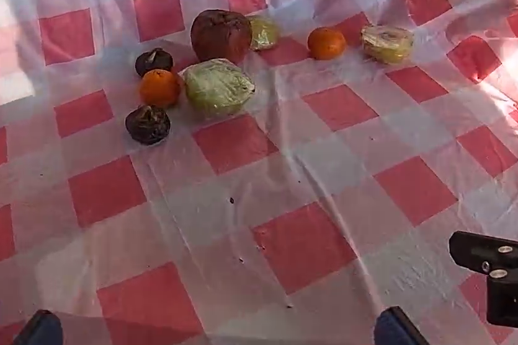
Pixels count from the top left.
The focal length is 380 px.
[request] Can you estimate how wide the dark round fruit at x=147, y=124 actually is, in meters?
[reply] roughly 0.04 meters
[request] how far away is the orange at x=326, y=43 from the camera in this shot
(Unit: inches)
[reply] roughly 15 inches
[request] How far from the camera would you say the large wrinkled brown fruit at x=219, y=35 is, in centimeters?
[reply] roughly 35 centimeters
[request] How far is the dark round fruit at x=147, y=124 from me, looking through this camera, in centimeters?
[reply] roughly 31 centimeters
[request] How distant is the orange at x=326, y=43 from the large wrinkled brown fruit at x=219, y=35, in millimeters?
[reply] roughly 117 millimeters
